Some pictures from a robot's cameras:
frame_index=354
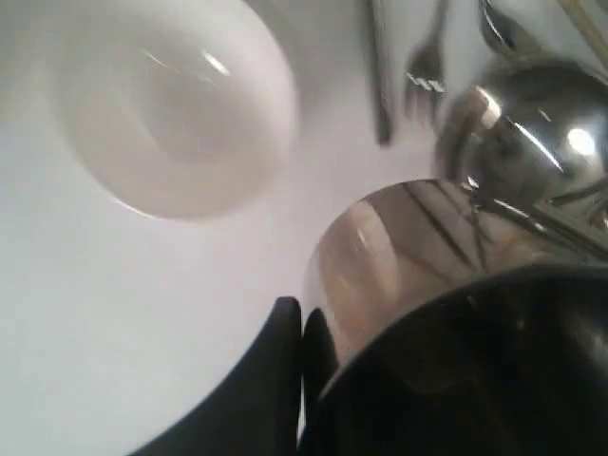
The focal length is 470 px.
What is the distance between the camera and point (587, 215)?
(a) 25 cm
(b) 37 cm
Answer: a
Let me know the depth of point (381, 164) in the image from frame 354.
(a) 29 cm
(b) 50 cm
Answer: a
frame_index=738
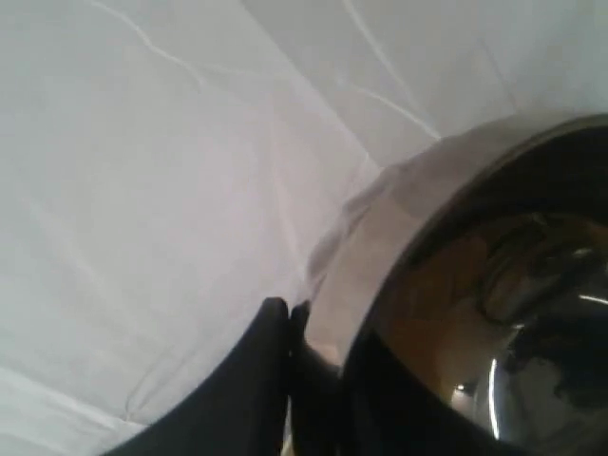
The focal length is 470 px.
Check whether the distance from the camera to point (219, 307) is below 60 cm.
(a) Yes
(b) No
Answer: a
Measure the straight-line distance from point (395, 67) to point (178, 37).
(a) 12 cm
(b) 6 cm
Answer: a
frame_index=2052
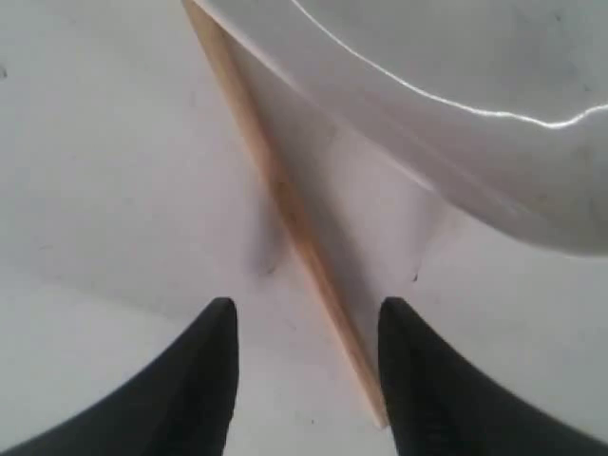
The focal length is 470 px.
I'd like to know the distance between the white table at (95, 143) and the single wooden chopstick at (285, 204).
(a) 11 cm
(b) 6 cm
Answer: b
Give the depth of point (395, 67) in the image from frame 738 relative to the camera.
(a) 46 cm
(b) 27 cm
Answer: b
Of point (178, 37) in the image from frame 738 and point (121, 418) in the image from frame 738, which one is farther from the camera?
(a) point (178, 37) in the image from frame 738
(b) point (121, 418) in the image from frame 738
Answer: b
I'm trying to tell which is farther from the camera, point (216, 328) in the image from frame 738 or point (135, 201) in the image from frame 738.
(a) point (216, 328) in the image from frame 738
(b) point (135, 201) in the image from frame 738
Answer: a
